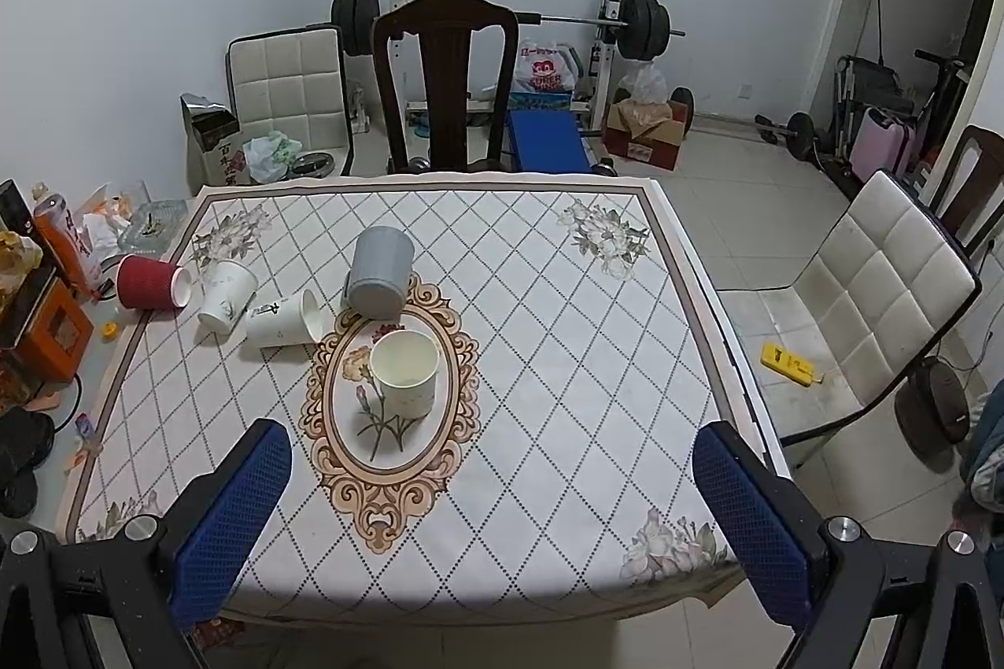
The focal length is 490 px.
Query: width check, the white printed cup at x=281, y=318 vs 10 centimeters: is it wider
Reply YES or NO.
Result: NO
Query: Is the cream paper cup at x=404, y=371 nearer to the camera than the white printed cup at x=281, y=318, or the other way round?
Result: the cream paper cup
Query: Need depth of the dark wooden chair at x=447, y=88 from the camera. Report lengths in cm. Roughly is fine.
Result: 136 centimeters
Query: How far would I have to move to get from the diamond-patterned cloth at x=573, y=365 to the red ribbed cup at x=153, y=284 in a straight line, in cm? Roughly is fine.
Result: 62 centimeters
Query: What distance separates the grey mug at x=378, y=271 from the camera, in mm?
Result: 609 millimeters
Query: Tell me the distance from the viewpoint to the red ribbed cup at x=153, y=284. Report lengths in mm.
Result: 601 millimeters
